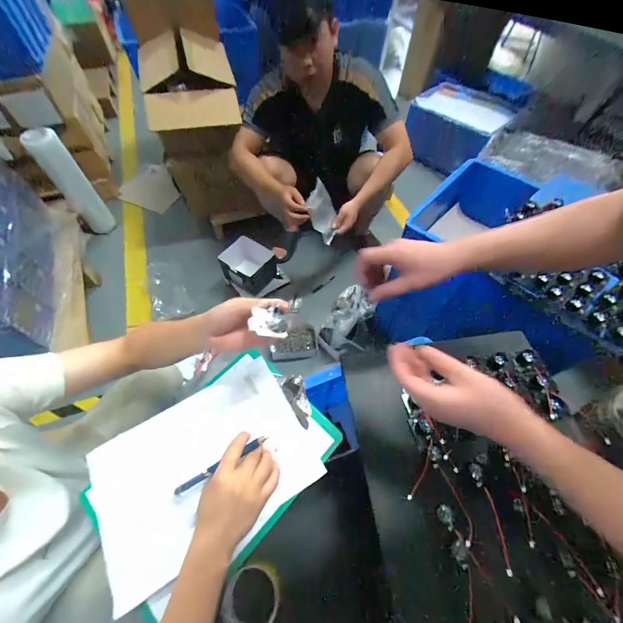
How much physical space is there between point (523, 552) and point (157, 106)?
4.627 feet

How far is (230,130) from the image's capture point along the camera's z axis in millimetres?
1015

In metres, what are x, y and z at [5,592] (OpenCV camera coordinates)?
(-0.407, 0.373, 0.387)

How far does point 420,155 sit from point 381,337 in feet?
4.367

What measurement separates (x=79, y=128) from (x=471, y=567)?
79.19 inches

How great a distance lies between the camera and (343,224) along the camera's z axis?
101.6cm

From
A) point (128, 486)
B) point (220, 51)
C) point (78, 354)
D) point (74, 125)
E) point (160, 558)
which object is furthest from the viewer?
point (74, 125)

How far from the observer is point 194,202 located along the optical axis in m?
1.325

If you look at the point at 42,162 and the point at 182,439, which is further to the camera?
the point at 42,162

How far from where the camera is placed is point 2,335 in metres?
0.862

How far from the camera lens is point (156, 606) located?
355 millimetres

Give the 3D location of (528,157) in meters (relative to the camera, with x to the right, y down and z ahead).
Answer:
(1.053, -0.751, 1.417)

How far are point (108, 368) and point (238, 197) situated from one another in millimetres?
962

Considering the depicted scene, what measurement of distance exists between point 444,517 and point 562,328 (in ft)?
1.458

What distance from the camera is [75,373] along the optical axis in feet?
1.676

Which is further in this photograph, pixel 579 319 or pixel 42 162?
pixel 42 162

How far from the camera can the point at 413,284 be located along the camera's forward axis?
0.364 meters

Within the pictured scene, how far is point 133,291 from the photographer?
4.251 feet

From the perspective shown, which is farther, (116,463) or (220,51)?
(220,51)

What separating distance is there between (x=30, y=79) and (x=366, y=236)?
1.529m

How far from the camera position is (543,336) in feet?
1.960

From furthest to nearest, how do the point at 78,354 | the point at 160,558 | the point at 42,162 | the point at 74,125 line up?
the point at 74,125
the point at 42,162
the point at 78,354
the point at 160,558

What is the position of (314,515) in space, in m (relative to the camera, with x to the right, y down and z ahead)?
(0.005, 0.357, 0.509)
